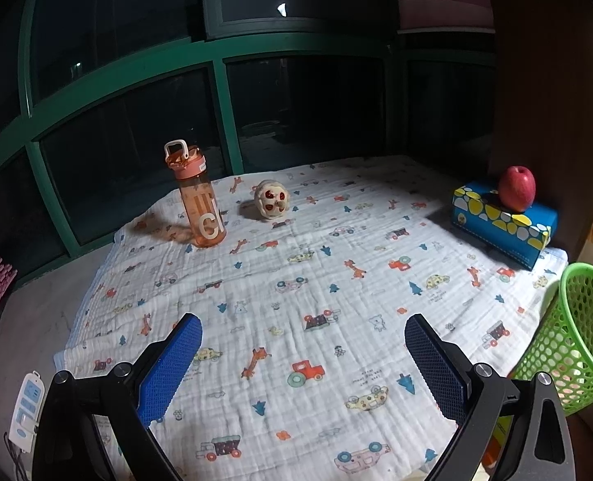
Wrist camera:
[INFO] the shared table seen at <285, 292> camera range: 39.2 cm
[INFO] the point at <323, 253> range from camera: 46.3 cm
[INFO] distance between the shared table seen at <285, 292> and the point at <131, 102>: 63.2 cm
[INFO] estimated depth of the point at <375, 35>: 61.1 cm
